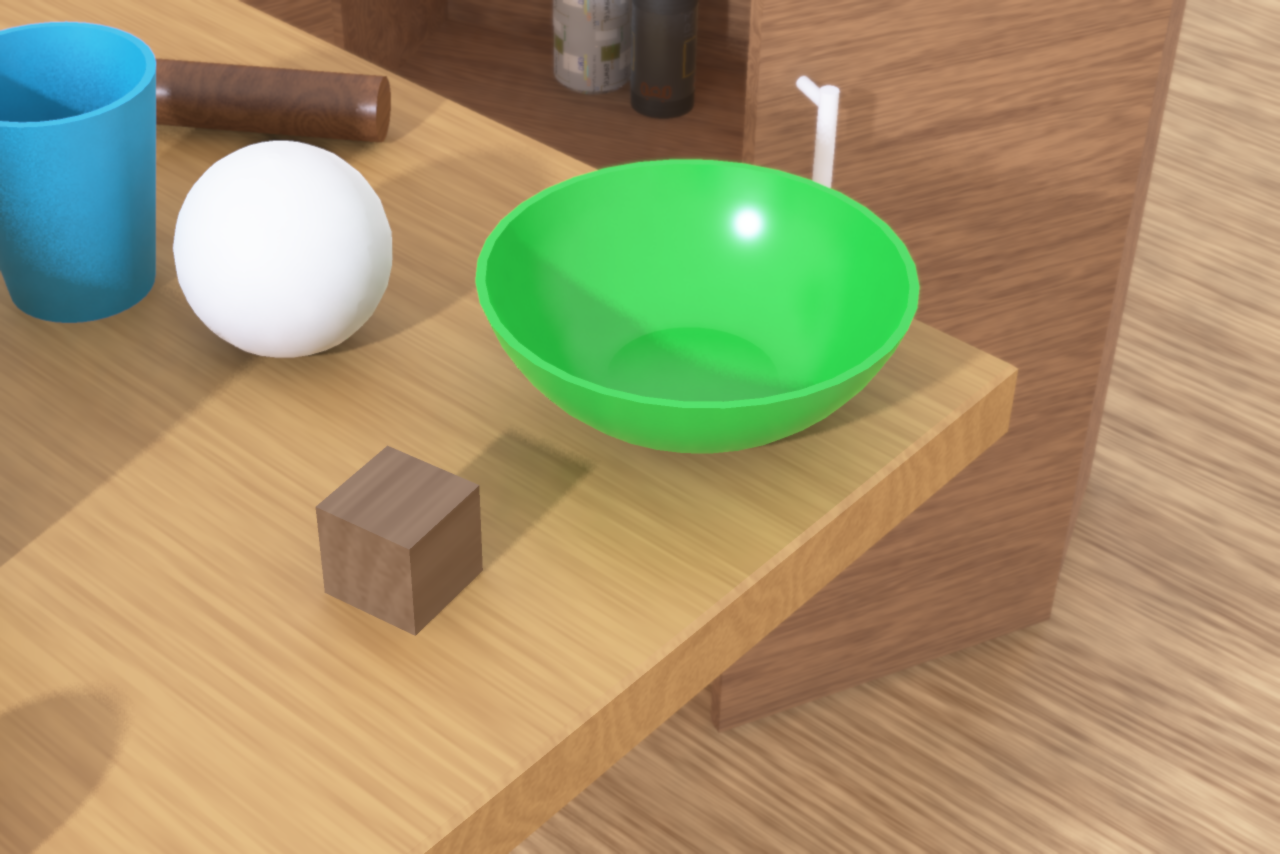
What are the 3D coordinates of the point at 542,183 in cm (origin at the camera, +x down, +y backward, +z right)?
(-8.9, -73.6, -3.6)

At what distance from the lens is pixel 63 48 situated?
660 millimetres

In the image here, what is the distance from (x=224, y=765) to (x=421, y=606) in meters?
0.069

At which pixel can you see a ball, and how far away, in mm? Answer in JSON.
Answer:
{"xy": [283, 249], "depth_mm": 602}

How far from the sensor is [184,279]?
61.9 centimetres

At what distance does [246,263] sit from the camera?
603 mm

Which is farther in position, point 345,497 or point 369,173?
point 369,173

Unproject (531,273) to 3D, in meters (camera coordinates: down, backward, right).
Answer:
(-0.049, -0.642, -0.035)

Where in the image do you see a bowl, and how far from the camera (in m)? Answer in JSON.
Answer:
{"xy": [696, 300], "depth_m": 0.666}

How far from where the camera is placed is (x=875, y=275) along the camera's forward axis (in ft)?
2.083

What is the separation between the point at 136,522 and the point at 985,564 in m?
1.003

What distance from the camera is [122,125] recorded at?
621mm

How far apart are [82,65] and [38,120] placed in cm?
2.5

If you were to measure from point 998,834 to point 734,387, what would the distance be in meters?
0.859

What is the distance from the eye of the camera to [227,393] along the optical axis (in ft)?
2.077

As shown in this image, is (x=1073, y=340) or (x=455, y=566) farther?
(x=1073, y=340)

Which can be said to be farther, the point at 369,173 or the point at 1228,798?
the point at 1228,798

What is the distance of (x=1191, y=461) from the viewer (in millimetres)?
1740

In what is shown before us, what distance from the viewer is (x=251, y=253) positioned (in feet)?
1.976
